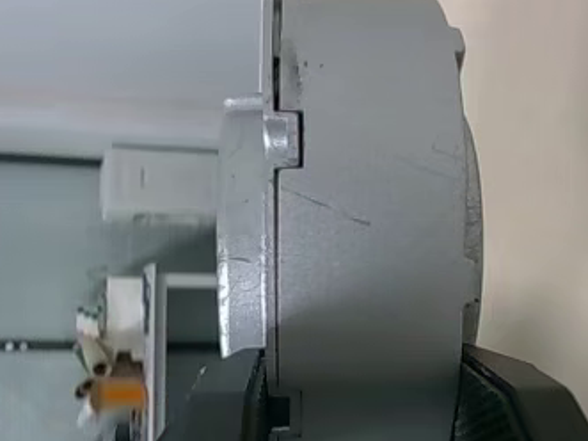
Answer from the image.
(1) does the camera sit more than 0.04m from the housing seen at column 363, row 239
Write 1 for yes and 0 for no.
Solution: 1
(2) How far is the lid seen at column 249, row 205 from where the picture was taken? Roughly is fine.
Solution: 10cm
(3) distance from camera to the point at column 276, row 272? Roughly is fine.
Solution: 9cm
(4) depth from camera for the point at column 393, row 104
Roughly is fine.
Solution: 9cm
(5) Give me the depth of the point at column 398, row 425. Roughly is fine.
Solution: 9cm
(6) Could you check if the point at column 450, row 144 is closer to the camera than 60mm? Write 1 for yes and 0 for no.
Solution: 0
